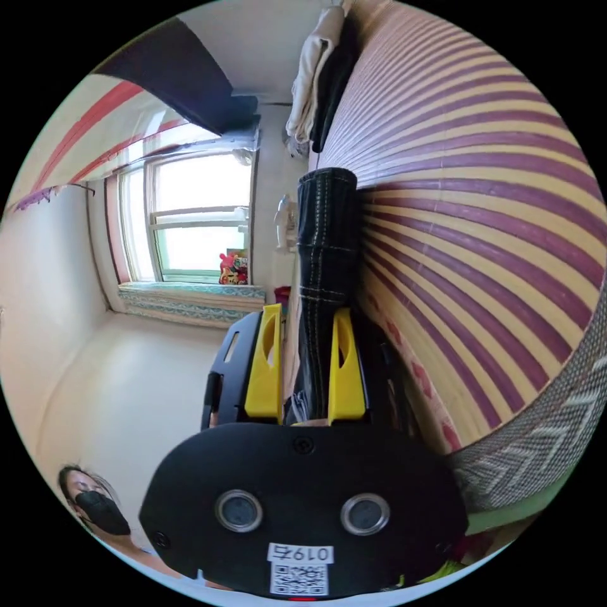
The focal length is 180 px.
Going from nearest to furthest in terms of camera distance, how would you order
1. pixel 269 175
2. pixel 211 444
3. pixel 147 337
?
1. pixel 211 444
2. pixel 269 175
3. pixel 147 337

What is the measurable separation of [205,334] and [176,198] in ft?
7.971

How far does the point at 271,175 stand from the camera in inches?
75.05

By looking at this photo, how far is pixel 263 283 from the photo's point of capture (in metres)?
2.938

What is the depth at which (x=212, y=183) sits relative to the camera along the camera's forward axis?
2.057m

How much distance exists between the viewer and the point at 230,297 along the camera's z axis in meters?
2.826

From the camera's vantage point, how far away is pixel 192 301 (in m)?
2.790

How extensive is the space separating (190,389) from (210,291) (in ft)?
5.336

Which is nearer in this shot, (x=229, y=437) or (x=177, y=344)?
(x=229, y=437)

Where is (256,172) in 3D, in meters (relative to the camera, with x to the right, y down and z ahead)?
(-0.650, -1.783, 1.860)

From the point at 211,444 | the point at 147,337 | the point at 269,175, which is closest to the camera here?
the point at 211,444

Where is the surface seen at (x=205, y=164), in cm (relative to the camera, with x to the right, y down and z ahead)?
(-147.7, -213.2, 183.4)

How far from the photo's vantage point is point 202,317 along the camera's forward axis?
9.448 ft

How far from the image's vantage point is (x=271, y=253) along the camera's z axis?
2608 millimetres

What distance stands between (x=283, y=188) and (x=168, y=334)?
3140 mm

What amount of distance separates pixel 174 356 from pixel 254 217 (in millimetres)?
2598

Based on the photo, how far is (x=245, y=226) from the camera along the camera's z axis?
2.509 metres

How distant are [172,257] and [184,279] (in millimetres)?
492

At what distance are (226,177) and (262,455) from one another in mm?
3032

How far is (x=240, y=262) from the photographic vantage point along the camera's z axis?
9.361ft

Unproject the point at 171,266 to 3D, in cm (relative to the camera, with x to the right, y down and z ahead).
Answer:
(-265.0, -84.8, 285.2)

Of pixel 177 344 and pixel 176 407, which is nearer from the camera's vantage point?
pixel 176 407
